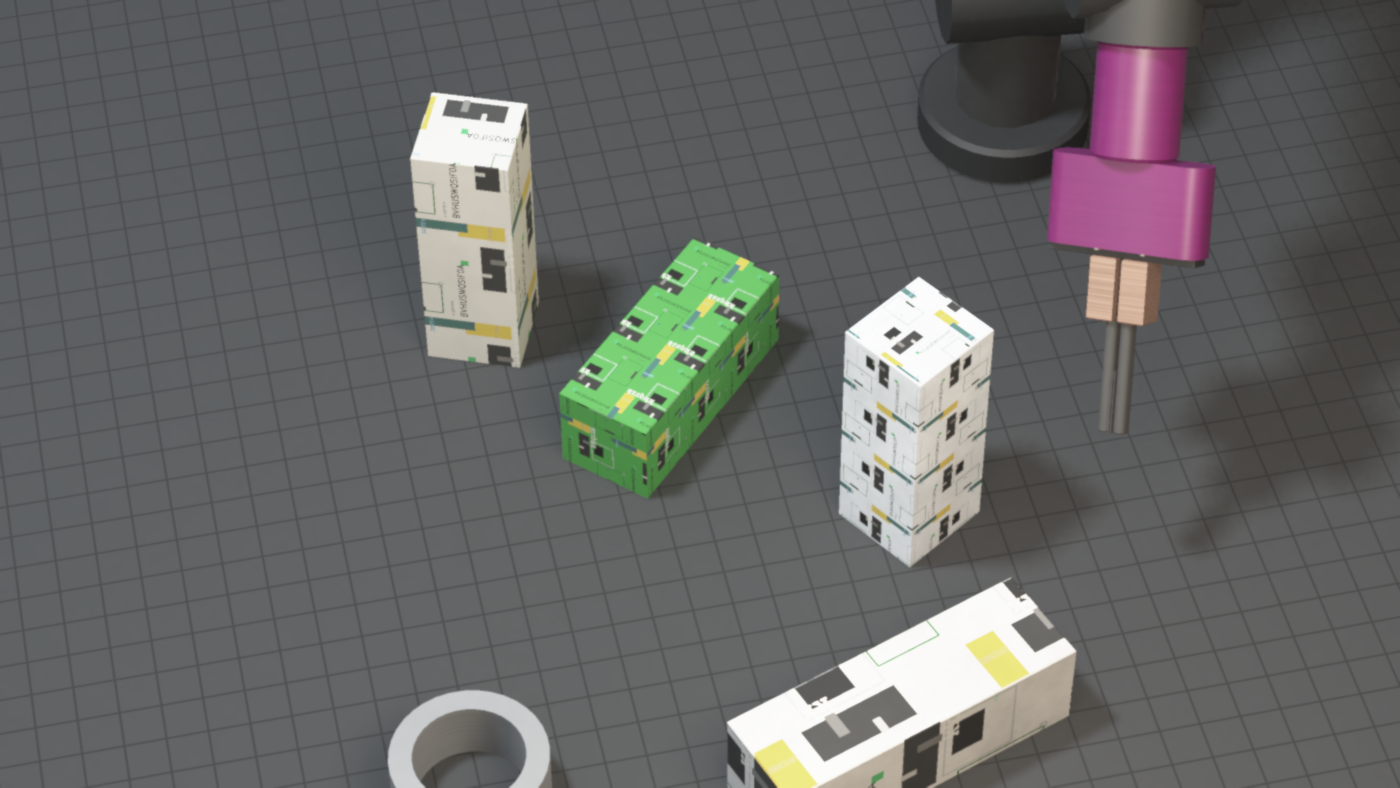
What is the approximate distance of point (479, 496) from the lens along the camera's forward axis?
265.0 centimetres

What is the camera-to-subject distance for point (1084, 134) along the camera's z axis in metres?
2.87

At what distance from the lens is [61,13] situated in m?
2.99

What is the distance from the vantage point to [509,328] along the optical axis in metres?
2.70

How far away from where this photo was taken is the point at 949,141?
9.326 ft

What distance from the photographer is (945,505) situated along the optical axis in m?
2.59

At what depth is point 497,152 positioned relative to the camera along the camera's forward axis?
101.86 inches

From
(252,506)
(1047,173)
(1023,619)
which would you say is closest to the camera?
(1023,619)

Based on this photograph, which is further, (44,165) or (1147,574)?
(44,165)

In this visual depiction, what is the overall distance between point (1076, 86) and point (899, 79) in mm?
147

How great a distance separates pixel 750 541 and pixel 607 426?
0.428 ft

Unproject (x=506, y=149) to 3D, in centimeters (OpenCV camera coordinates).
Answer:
(-13.6, -17.1, 258.9)

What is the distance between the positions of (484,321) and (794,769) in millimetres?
475

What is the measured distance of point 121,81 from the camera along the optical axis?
2.94 meters

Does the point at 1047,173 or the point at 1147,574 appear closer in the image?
the point at 1147,574

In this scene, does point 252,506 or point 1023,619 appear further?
point 252,506

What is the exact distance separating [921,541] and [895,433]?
11.1cm

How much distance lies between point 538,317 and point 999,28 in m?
0.41

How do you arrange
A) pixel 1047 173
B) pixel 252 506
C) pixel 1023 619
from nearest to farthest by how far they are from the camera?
pixel 1023 619 < pixel 252 506 < pixel 1047 173

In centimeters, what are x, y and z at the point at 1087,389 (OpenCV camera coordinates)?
(28.5, -0.3, 271.4)

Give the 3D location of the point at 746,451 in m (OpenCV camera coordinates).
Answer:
(0.034, 0.042, 2.676)

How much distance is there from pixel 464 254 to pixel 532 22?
0.39 meters

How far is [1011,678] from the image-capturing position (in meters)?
2.45
